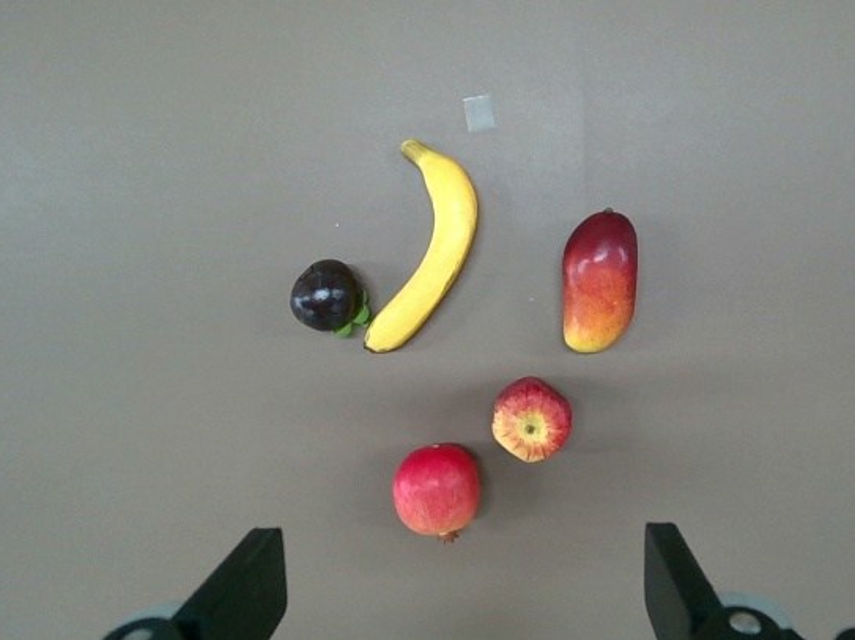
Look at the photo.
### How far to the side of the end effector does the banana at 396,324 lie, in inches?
3.4 inches to the left.

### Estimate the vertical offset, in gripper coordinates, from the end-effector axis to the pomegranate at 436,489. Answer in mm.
121 millimetres down.

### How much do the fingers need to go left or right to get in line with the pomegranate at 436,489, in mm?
50 millimetres to the left.

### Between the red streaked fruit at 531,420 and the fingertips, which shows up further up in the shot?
The red streaked fruit at 531,420.

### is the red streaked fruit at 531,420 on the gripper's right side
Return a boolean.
True

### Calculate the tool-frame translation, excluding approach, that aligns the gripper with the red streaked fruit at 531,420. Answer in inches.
1.2 inches to the right / 2.4 inches down.

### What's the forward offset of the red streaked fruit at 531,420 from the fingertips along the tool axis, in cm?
~34.2 centimetres.

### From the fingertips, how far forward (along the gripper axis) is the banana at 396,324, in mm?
~372 millimetres.

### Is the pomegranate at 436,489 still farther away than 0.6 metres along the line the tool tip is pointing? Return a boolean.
False

